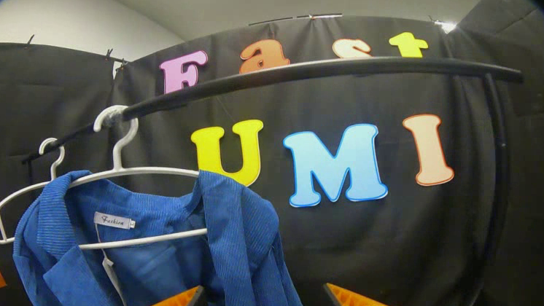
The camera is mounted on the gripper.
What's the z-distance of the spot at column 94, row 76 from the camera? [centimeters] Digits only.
103
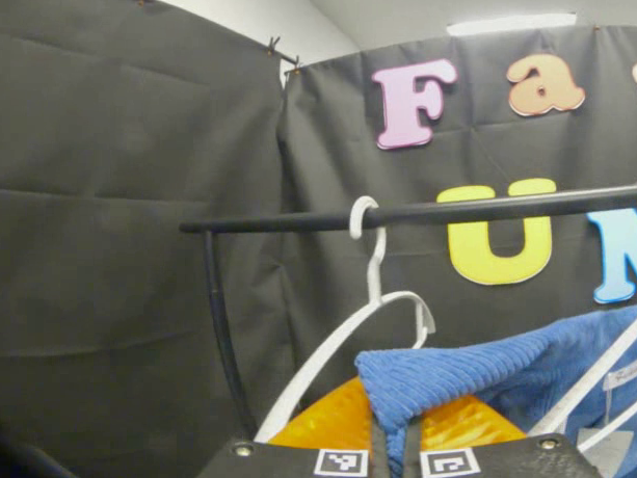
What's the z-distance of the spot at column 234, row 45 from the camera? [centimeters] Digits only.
105
